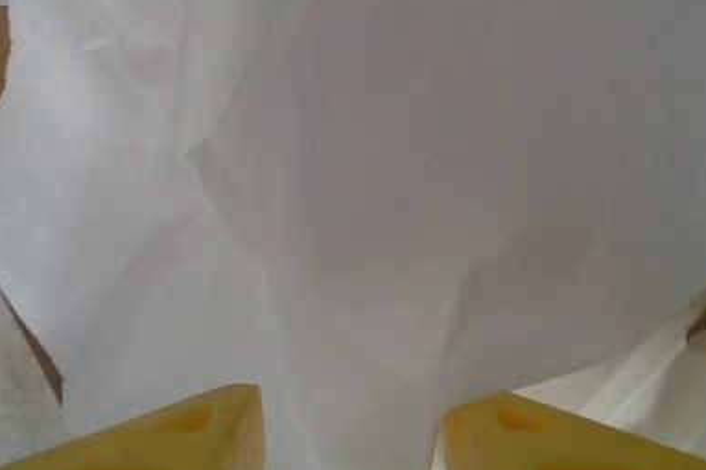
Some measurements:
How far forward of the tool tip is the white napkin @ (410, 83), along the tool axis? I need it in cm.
3.1
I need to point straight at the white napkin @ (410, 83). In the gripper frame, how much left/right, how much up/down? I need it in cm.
right 0.8, up 3.4
